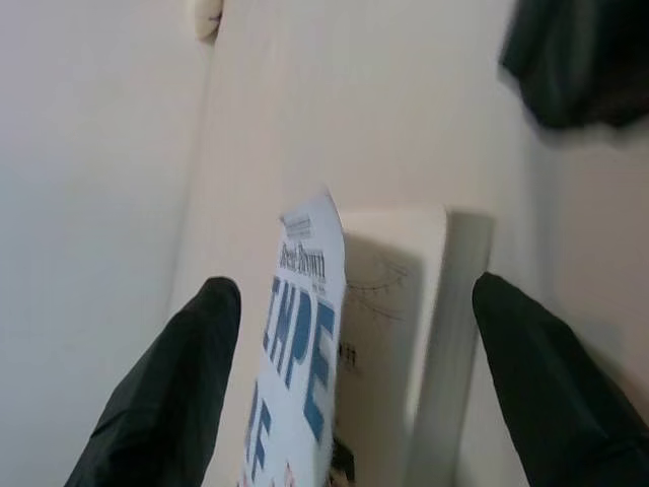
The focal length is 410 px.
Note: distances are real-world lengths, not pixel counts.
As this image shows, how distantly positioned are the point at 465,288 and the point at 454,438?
43 millimetres

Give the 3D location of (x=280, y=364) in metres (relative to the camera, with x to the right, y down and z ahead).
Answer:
(-0.016, 0.042, 0.144)

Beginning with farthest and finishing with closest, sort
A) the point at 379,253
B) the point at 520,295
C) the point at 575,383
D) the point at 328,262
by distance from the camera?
the point at 379,253 → the point at 328,262 → the point at 520,295 → the point at 575,383

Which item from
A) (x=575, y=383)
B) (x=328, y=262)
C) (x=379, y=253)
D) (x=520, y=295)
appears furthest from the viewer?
(x=379, y=253)

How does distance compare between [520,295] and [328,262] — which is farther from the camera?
[328,262]

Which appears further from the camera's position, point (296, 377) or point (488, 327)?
point (296, 377)

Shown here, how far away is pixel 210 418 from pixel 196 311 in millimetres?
20

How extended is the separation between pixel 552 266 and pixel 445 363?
37mm

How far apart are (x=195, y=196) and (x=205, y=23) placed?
0.381 meters

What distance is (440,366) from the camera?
111 mm

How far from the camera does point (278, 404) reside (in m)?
0.139

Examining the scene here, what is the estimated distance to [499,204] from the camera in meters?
0.123

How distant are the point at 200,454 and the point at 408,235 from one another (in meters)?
0.078

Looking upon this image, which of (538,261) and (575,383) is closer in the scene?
(575,383)

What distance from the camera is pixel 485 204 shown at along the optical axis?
12.7 centimetres

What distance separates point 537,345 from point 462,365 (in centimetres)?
4.1

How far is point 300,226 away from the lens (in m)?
0.141

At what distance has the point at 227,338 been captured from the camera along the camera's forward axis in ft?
0.304

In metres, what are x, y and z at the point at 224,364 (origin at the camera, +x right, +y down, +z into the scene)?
(-0.023, 0.027, 0.091)

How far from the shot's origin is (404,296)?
0.386 feet

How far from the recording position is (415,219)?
0.399 feet

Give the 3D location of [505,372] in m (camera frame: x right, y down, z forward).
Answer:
(0.036, 0.026, 0.083)

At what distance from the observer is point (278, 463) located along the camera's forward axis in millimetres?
138
